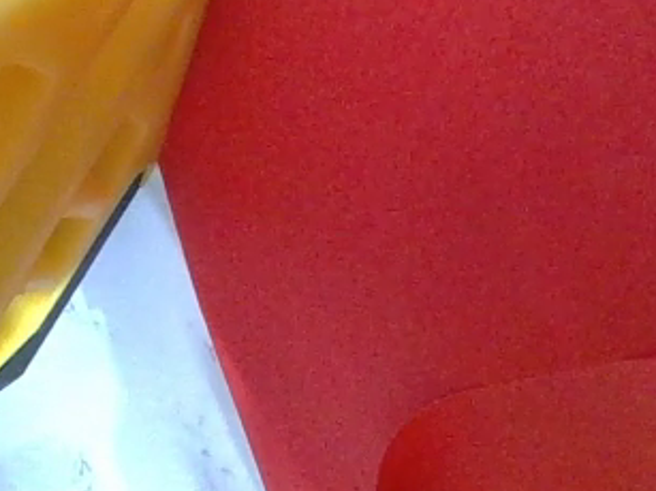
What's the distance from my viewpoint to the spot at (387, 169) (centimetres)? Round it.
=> 8
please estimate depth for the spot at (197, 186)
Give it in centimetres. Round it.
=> 11
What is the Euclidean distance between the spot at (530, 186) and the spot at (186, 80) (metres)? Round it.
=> 0.05
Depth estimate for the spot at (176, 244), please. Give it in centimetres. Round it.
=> 12
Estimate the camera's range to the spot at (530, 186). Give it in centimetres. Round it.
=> 7
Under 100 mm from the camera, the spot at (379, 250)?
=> yes
